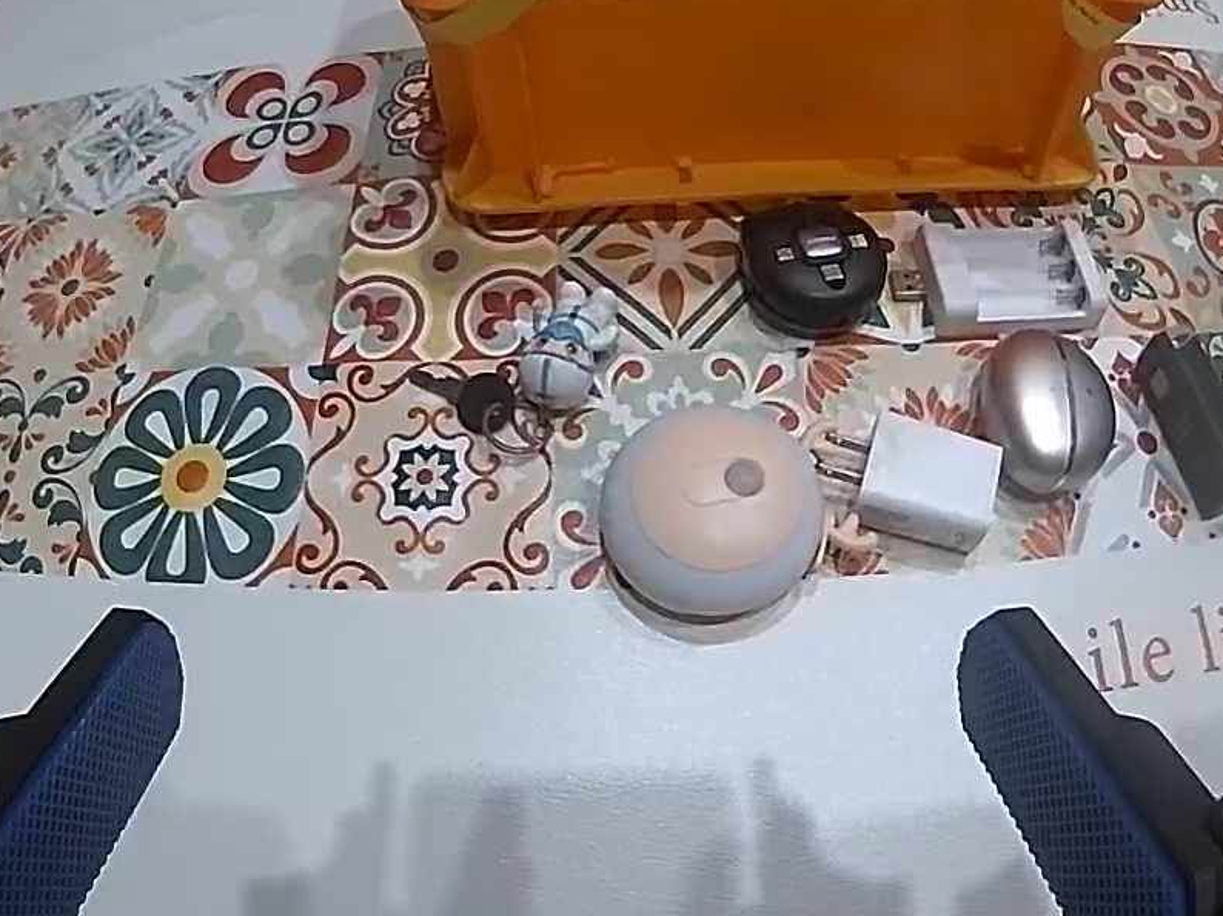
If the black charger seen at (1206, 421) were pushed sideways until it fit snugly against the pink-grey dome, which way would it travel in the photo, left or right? left
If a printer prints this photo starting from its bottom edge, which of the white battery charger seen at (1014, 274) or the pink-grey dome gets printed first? the pink-grey dome
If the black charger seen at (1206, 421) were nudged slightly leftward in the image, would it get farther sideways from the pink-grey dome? no
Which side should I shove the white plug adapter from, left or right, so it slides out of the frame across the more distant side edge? right
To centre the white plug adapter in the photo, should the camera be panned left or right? right
